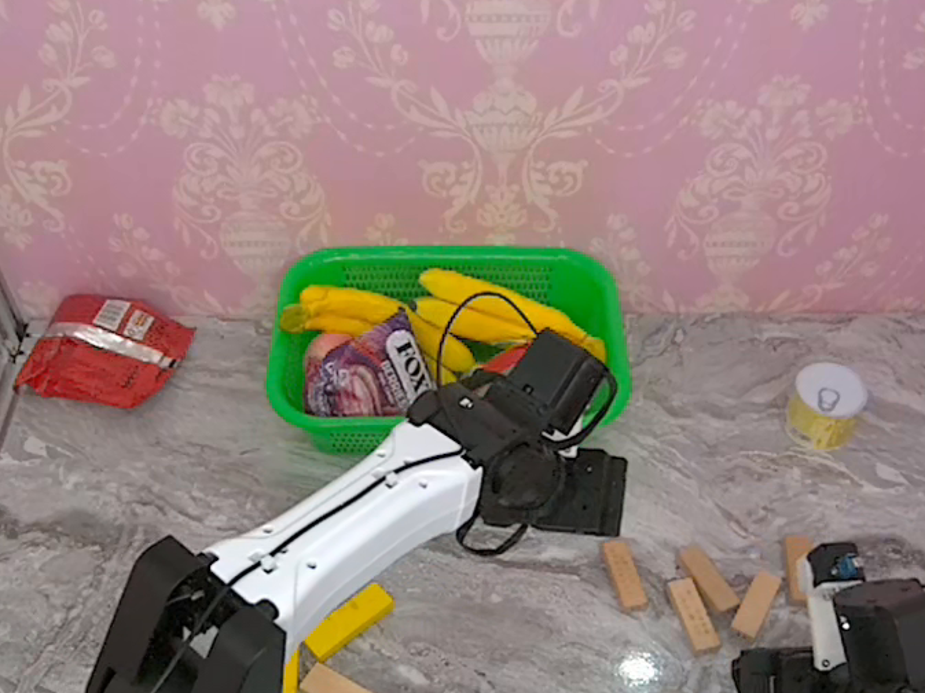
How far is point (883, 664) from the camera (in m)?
0.664
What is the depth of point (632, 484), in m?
1.087
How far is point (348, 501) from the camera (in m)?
0.587
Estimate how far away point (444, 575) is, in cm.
101.7
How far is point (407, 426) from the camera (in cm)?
64.6
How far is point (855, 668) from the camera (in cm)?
68.3
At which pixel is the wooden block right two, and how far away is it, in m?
(714, 587), 0.995 m
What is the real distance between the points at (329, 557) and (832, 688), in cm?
41.2
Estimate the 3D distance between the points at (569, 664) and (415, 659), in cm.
14.5
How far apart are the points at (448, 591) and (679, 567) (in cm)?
23.2
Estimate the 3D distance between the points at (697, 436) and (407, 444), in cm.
58.3
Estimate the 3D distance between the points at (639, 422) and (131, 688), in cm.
72.9
